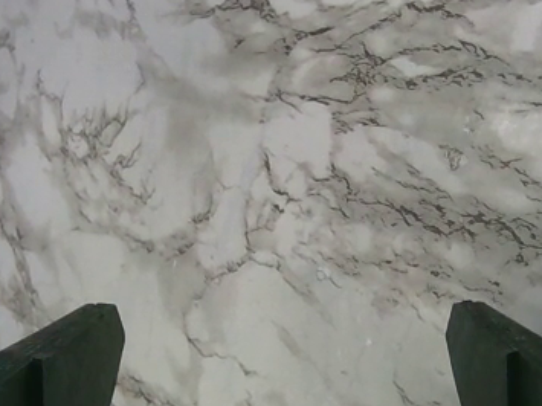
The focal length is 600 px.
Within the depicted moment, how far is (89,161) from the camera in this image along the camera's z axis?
0.39 meters

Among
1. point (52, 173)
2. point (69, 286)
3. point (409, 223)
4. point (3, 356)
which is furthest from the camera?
point (52, 173)

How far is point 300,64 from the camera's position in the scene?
253mm

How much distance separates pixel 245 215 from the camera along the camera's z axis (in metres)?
0.27

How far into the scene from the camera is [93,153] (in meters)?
0.39

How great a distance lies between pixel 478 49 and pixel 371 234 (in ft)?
0.24

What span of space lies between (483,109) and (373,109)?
4.5cm

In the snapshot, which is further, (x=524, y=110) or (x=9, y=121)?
(x=9, y=121)

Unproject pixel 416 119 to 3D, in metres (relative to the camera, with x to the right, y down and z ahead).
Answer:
(0.050, -0.029, 0.207)

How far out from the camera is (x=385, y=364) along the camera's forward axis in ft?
0.67

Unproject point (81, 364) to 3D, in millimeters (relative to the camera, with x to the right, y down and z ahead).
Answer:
(-39, 33, 124)

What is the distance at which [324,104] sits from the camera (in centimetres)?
24.0

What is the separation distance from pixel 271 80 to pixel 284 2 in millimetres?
34

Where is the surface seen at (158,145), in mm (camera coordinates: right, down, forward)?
(-61, -30, 330)

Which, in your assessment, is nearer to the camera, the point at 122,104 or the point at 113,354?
the point at 113,354

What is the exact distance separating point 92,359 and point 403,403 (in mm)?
113

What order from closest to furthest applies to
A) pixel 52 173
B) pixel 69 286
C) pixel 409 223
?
pixel 409 223, pixel 69 286, pixel 52 173

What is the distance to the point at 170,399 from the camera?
11.77 inches

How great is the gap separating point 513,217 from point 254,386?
13.4 cm

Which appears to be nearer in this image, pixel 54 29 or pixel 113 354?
pixel 113 354

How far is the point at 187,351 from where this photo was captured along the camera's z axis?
0.29 meters

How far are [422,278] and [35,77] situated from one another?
37.3 centimetres

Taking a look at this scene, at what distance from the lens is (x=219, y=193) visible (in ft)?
0.94
